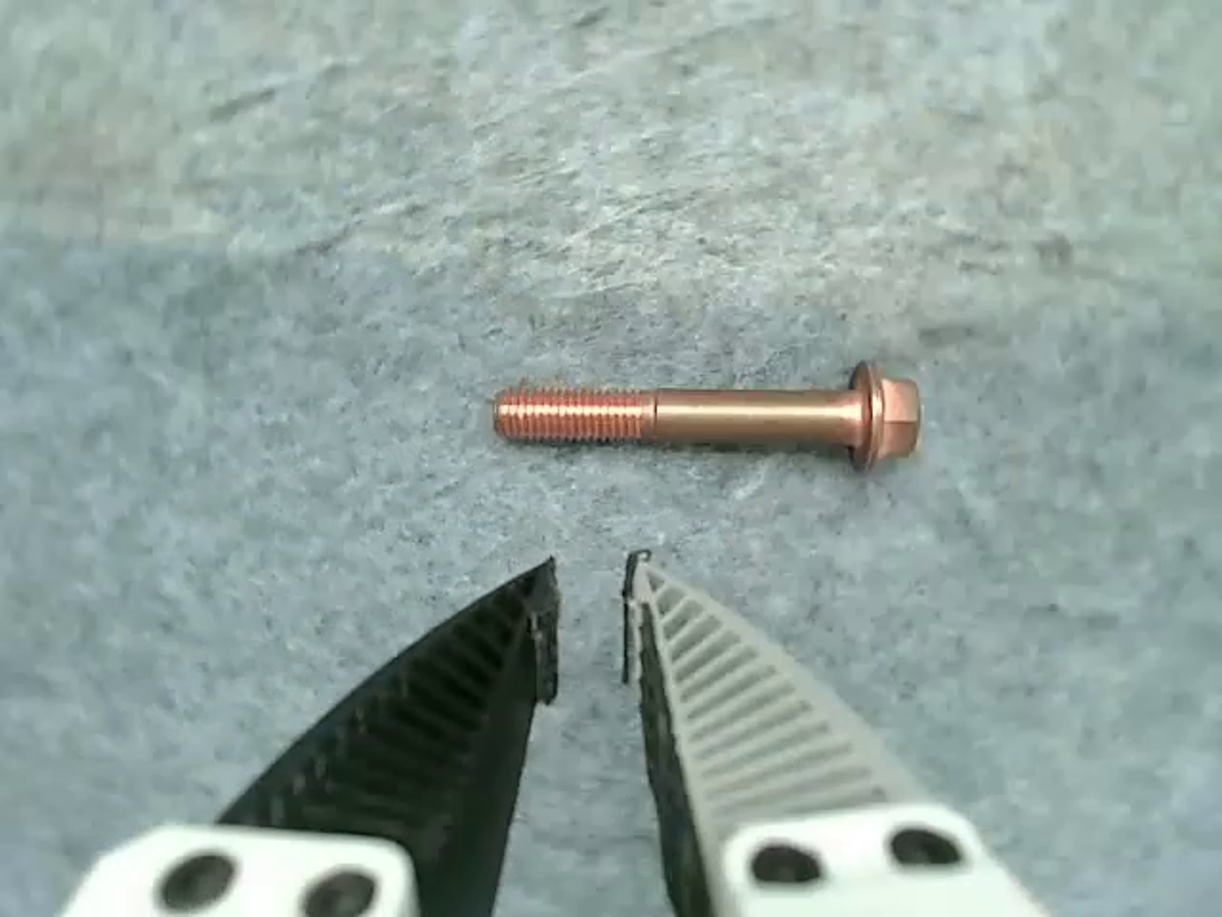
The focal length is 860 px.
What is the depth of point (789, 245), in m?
0.154
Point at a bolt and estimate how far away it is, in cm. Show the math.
Pixel: (705, 415)
Edges: (493, 414), (919, 414)
Apparent size = 919 - 493 = 426 px
Actual size ≈ 7.6 cm
Distance from the camera = focal length * actual size / apparent size = 860 * 7.6 / 426 = 15.3 cm
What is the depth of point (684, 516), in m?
0.169
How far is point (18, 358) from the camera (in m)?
0.164
